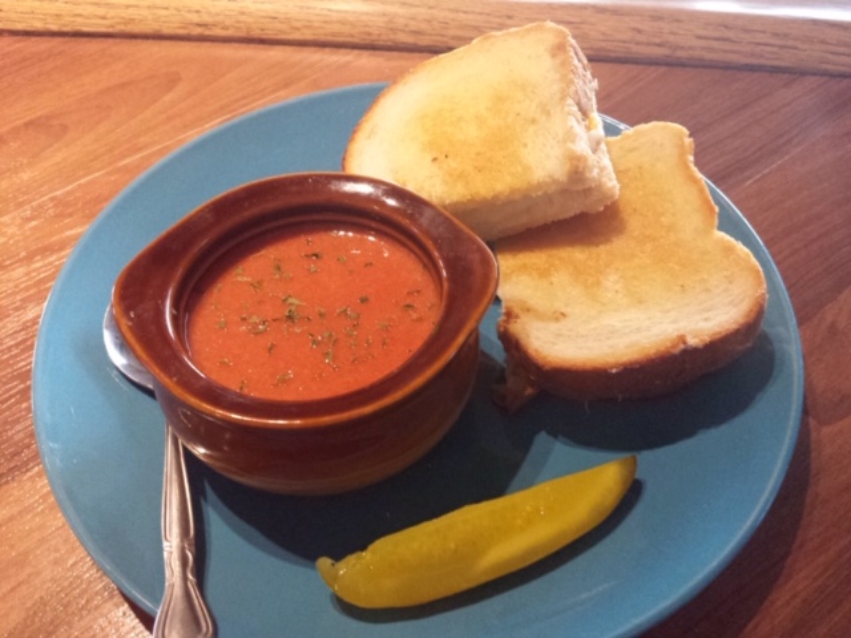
the soup bowl distance to camera (meters) = 0.38
the bowl rim size along longest axis (meters) = 0.13
estimated width of the soup bowl (meters) = 0.12
the toasted bread slice at pixel (629, 285)_width (meters) = 0.11
